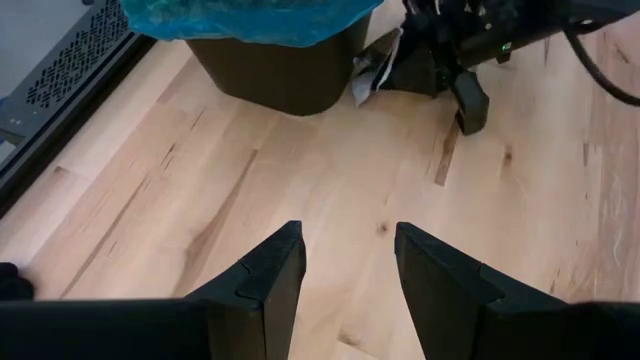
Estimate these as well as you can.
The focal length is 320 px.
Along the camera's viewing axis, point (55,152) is 12 inches out.
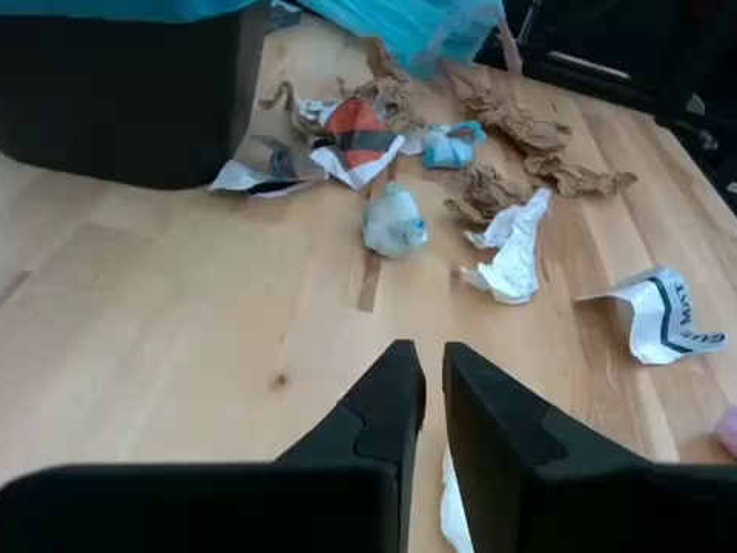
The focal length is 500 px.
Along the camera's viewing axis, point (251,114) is 15 inches out.
